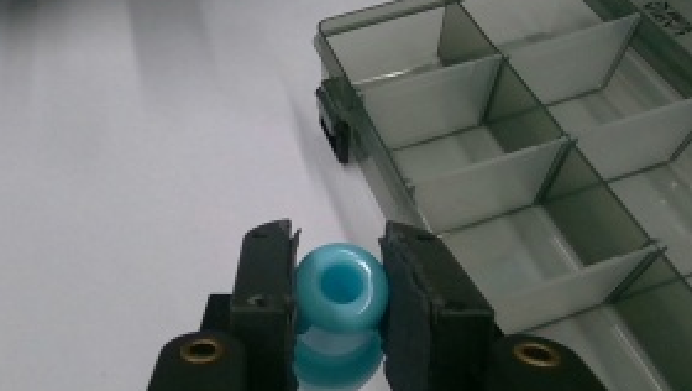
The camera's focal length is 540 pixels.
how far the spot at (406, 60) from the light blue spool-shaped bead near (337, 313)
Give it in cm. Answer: 21.2 cm.
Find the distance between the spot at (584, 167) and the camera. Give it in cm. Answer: 20.0 cm.
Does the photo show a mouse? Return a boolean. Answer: False
